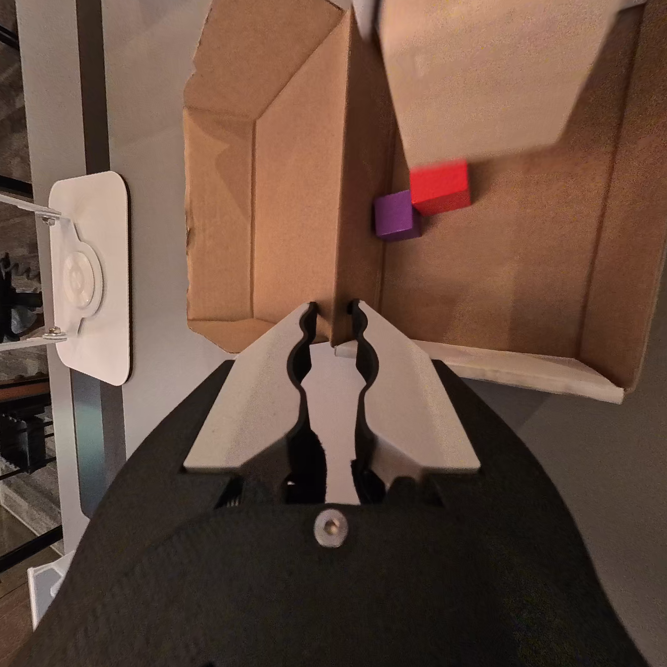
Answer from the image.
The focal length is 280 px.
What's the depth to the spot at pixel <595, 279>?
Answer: 12.1 cm.
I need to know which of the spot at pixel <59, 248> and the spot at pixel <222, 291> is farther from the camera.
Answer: The spot at pixel <59, 248>.
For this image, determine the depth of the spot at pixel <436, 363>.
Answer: 9.2 cm.
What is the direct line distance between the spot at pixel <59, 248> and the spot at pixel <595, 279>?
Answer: 50.7 cm.
